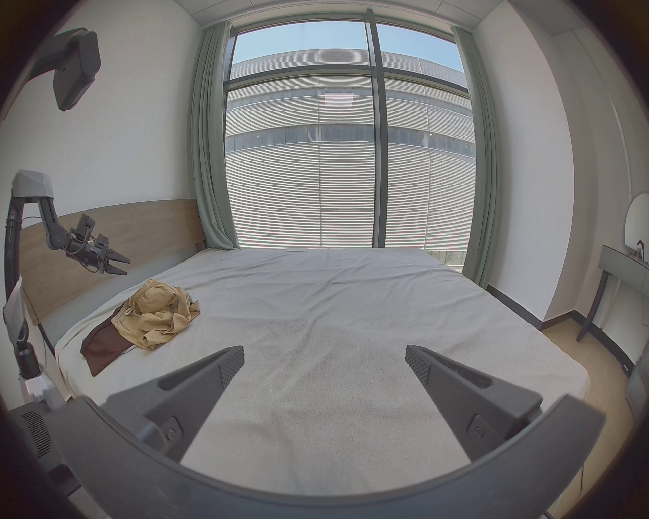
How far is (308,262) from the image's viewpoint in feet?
3.63

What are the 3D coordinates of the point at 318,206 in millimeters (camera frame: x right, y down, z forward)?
(-51, -465, 1495)

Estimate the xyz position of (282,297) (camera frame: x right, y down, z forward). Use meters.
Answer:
(-0.170, 0.152, 0.693)

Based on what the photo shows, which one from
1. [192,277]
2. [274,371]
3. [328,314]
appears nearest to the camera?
[274,371]

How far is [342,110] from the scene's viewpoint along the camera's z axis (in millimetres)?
1256

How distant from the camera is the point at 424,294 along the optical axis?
677 millimetres

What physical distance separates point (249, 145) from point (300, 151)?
0.47 meters

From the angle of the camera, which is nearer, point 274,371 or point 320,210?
point 274,371

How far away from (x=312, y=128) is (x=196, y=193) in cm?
113.9

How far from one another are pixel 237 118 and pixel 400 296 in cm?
192.6

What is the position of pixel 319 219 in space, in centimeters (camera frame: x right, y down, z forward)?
(-4.2, -35.2, 152.8)

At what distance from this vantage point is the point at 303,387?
0.32 meters

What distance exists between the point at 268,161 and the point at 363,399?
65.71 inches

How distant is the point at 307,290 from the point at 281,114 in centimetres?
154.2

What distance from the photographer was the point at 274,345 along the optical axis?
0.44 m

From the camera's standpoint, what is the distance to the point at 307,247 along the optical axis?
159.4cm

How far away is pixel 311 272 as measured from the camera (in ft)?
3.08

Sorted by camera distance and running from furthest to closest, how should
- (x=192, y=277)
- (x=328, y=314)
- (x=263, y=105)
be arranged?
(x=263, y=105), (x=192, y=277), (x=328, y=314)

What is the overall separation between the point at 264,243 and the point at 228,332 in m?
1.18

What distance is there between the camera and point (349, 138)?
133.3 centimetres

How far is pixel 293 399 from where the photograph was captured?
0.964ft

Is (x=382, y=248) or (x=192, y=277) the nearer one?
(x=192, y=277)

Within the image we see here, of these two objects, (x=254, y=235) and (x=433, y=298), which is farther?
(x=254, y=235)
